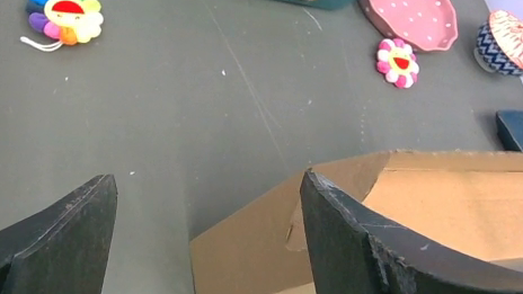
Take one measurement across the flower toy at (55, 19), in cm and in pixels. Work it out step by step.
Real span ≈ 6.6 cm
Opposite edges: (28, 18), (102, 23)
Span in pixels = √((102 − 28)² + (23 − 18)²) = 74 px
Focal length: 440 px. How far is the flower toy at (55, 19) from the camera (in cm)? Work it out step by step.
Depth = focal length × real span / span in pixels = 440 × 6.6 / 74 = 39.2 cm
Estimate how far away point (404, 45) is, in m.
0.610
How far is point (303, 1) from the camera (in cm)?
57.1
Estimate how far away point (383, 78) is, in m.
0.594
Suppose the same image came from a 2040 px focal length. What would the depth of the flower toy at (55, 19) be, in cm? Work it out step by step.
Depth = focal length × real span / span in pixels = 2040 × 6.6 / 74 = 181.9 cm
